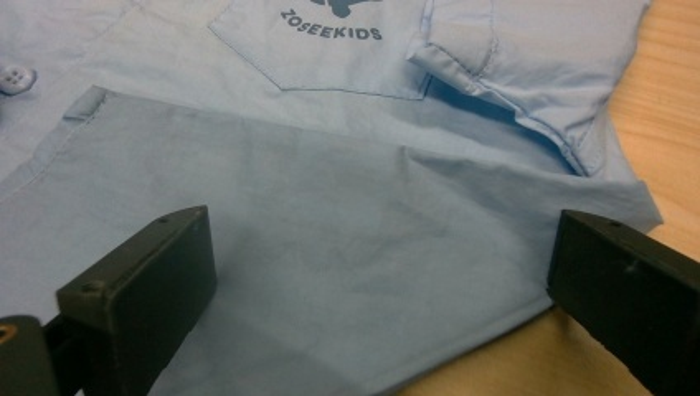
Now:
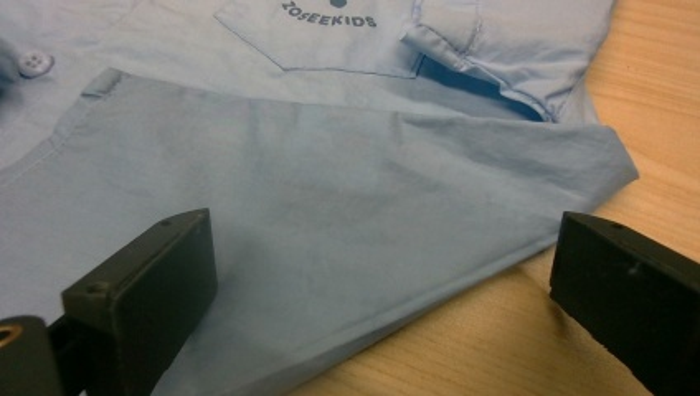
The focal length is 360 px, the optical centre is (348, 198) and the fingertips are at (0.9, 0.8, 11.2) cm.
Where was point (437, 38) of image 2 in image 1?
[448, 59]
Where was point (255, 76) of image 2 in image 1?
[250, 96]
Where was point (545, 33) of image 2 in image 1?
[567, 55]
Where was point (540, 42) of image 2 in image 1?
[561, 64]
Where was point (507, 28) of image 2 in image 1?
[525, 49]
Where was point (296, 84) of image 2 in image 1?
[294, 106]
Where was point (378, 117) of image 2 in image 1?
[384, 152]
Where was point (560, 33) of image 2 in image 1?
[583, 55]
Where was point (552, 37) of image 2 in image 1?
[574, 59]
